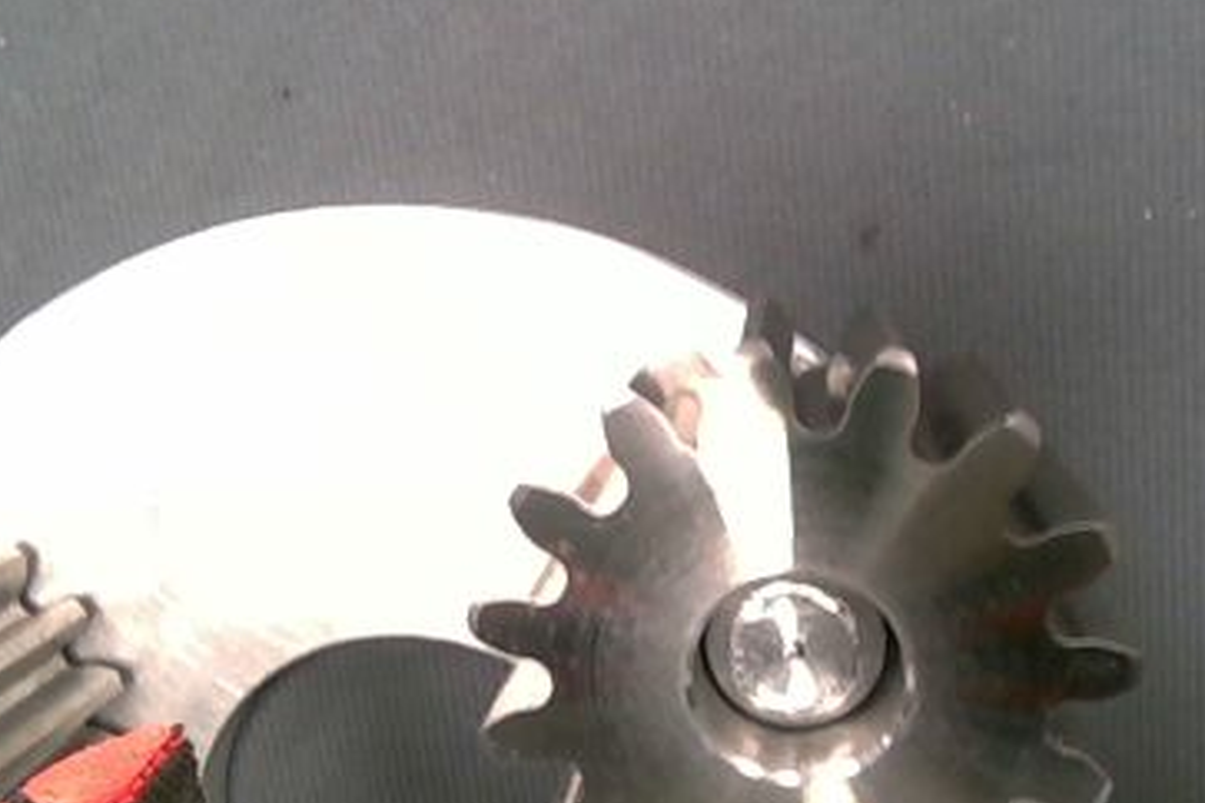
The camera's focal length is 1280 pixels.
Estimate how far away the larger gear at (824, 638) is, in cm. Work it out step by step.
Real span ≈ 4.2 cm
Edge pixels: (571, 780), (1060, 506)
Span in pixels = √((1060 - 571)² + (780 - 506)²) = 561 px
Depth = focal length × real span / span in pixels = 1280 × 4.2 / 561 = 9.6 cm
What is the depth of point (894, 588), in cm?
9.3
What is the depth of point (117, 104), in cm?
12.4
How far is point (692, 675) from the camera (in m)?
0.097
